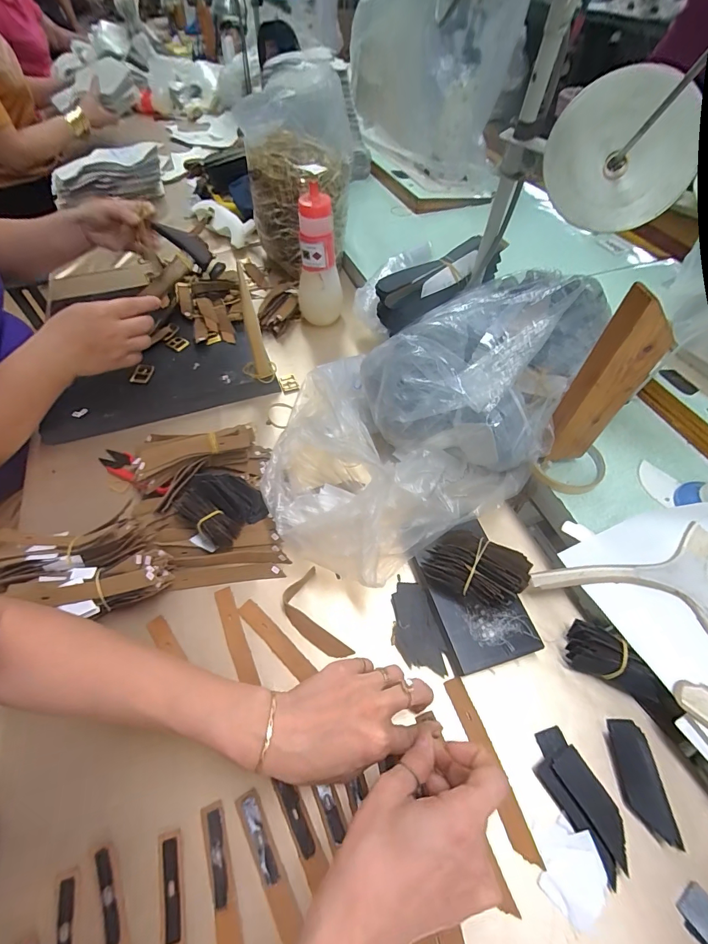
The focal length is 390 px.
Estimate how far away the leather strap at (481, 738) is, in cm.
31.4
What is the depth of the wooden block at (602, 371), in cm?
37.5
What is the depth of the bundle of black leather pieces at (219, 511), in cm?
42.8
